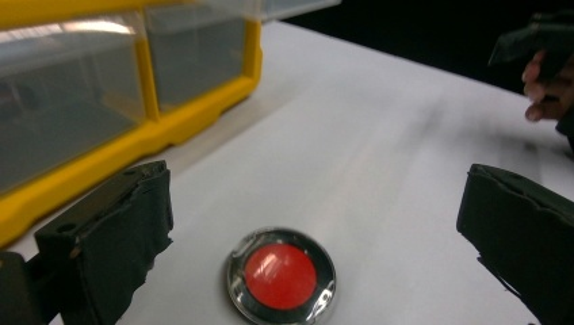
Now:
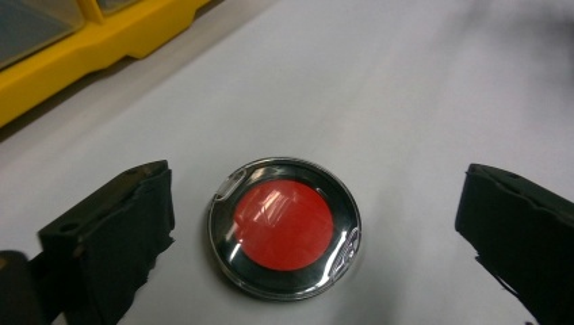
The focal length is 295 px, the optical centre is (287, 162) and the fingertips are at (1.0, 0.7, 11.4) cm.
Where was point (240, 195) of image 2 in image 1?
[250, 253]
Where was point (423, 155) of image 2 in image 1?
[386, 231]
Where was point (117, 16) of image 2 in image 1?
[168, 117]
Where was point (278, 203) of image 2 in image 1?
[278, 260]
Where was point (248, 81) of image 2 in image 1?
[257, 167]
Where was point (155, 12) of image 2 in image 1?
[193, 114]
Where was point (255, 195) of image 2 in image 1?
[261, 253]
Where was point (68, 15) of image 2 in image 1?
[136, 115]
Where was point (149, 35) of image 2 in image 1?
[187, 129]
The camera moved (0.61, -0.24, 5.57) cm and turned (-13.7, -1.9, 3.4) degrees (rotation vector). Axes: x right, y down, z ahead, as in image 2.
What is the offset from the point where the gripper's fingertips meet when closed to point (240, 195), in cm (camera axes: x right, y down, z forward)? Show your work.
In image 1: (250, 253)
Lens distortion: small
Without the rotation = (250, 253) rotated by (13.7, 1.9, -3.4) degrees = (264, 181)
Disparity in x = 264 - 240 = 24 px
Pixels from centre = 264 - 287 = -23 px
Depth = (focal length * move right - pixels from centre * move ahead) / disparity = (295 * 0.61 - (-23) * 5.57) / 24 = (179.95 - (-128.11)) / 24 = 308.06 / 24 = 12.8 cm
Right of the camera = (x - centre x) * depth / focal length = (240 - 287) * 12.8 / 295 = -2.0 cm
Down from the camera = (y - centre y) * depth / focal length = (195 - 162) * 12.8 / 295 = 1.4 cm
From the fingertips = (right, down, depth) - fingertips = (-2.0, 1.4, 12.8) - (1.0, 0.7, 11.4) = (-3.0, 0.7, 1.4) cm
Between the fingers? maybe
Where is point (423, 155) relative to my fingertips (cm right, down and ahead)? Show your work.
In image 1: (386, 231)
Lens distortion: small
Without the rotation = (386, 231) rotated by (13.7, 1.9, -3.4) degrees = (396, 153)
Disparity in x = 396 - 423 = -27 px
Pixels from centre = 396 - 287 = 109 px
Depth = (focal length * move right - pixels from centre * move ahead) / disparity = (295 * 0.61 - 109 * 5.57) / (-27) = (179.95 - 607.13) / (-27) = -427.18 / (-27) = 15.8 cm
Right of the camera = (x - centre x) * depth / focal length = (423 - 287) * 15.8 / 295 = 7.3 cm
Down from the camera = (y - centre y) * depth / focal length = (155 - 162) * 15.8 / 295 = -0.4 cm
From the fingertips = (right, down, depth) - fingertips = (7.3, -0.4, 15.8) - (1.0, 0.7, 11.4) = (6.3, -1.1, 4.4) cm
Between the fingers? no
